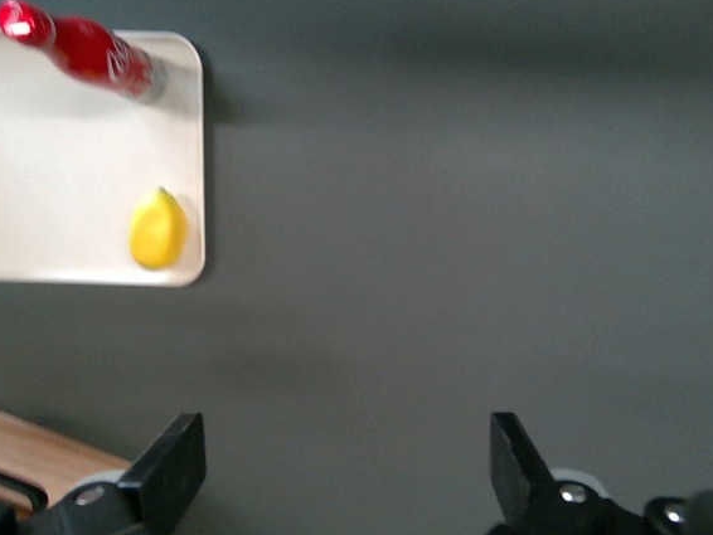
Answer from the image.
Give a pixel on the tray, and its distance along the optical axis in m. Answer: x=52, y=154, 0.53 metres
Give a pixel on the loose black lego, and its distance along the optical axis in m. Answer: Can't see any loose black lego
